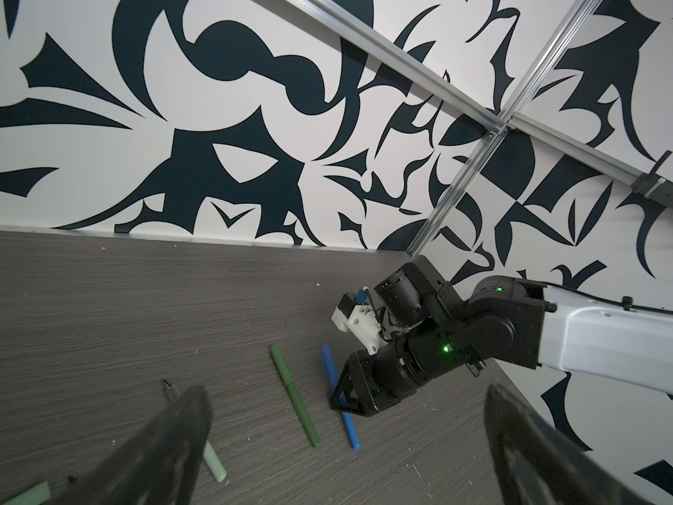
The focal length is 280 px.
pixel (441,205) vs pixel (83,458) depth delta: 23 inches.
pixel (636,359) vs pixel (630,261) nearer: Pixel (636,359).
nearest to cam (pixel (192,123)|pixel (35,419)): Pixel (35,419).
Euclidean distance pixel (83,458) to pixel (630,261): 34 inches.
